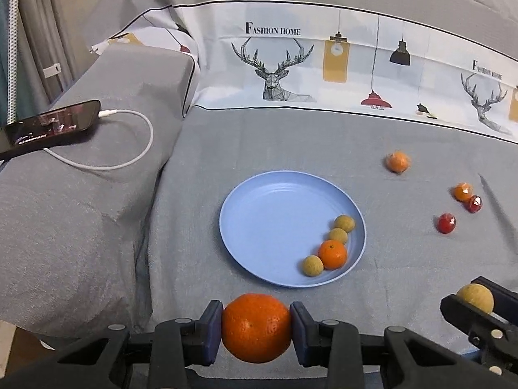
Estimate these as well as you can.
Nudge the phone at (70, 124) a little leftward in the picture: are the orange fruit at (256, 324) and the phone then further apart or closer together?
Answer: further apart
In the camera's view, which way would the phone need to slide to line up with the orange fruit at (256, 324): left or right?
Answer: right
If the phone is ranked as less distant from the camera than the orange fruit at (256, 324), is that ranking correct or wrong?
Answer: wrong
